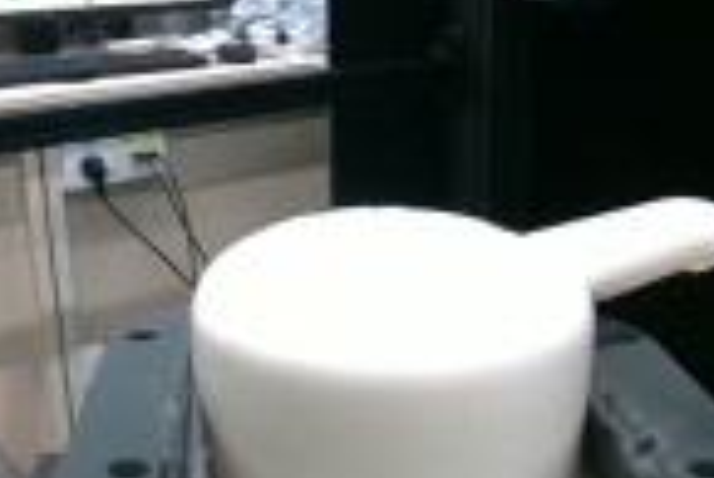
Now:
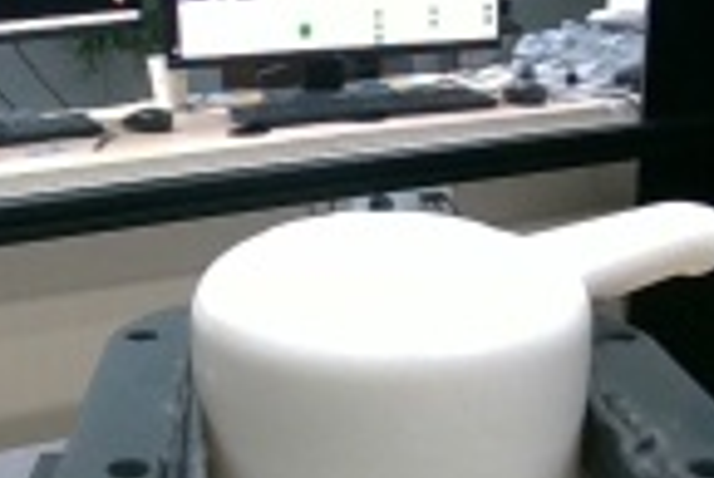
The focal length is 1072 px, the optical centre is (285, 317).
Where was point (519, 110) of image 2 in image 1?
[229, 68]
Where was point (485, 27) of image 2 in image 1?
out of view
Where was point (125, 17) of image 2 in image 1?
out of view
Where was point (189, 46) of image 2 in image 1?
out of view
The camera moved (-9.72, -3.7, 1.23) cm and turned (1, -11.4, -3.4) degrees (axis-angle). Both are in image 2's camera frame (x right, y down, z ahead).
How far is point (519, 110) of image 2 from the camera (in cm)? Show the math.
Match in image 1: (229, 68)
Lens distortion: small
Without the rotation = (229, 68) rotated by (-1, 11.4, 3.4) degrees = (458, 89)
Disparity in x = 458 - 519 = -61 px
Pixels from centre = 458 - 285 = 173 px
Depth = (focal length · move right - pixels from centre · move ahead) / disparity = (1072 · (-9.72) - 173 · 1.23) / (-61) = (-10419.84 - 212.79) / (-61) = -10632.63 / (-61) = 174.3 cm
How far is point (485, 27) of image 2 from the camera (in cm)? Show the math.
Match in image 1: out of view, so can't triangulate
Depth ≈ 189.3 cm
